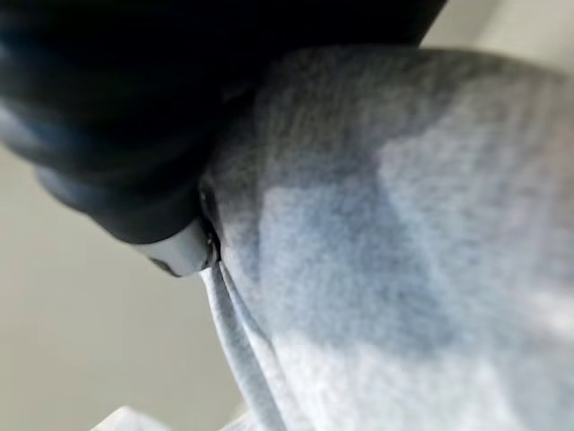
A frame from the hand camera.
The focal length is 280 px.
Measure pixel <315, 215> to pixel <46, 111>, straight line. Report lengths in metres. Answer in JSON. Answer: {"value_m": 0.056}
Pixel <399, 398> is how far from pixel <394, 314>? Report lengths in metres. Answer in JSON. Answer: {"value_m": 0.018}
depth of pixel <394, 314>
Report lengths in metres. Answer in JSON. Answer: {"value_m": 0.063}
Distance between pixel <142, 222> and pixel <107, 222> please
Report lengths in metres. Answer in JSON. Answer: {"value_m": 0.009}
